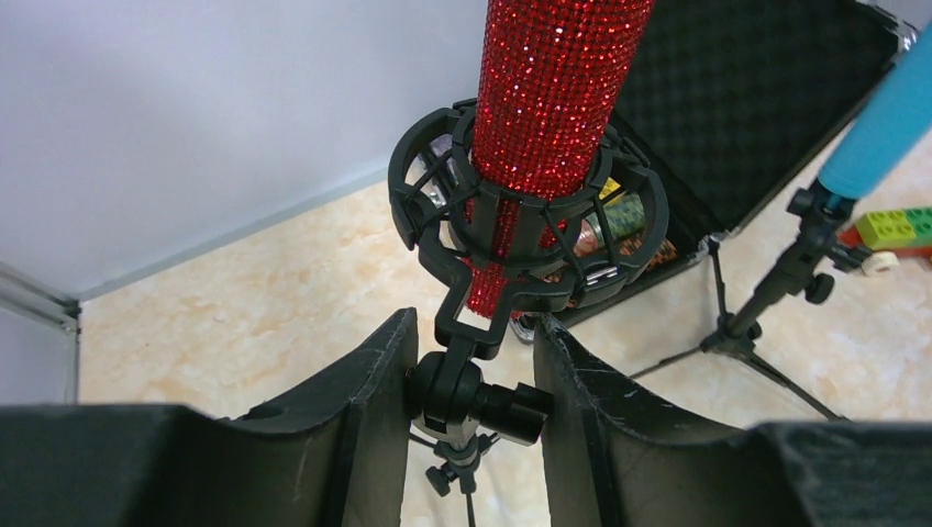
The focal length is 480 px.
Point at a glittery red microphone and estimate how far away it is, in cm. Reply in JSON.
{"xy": [561, 44], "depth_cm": 10.3}
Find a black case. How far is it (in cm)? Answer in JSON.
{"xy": [755, 76], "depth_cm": 41.2}
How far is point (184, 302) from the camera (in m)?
0.546
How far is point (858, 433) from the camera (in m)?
0.032
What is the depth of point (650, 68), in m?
0.507
